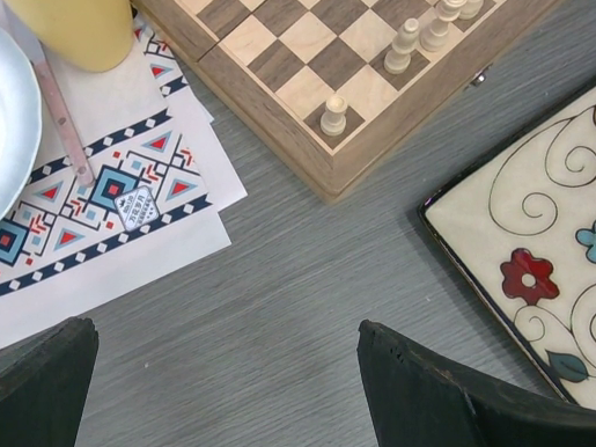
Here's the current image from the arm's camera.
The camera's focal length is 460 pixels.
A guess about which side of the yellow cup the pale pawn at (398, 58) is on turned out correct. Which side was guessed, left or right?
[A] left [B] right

B

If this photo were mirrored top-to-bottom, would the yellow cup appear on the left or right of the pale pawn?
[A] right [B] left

B

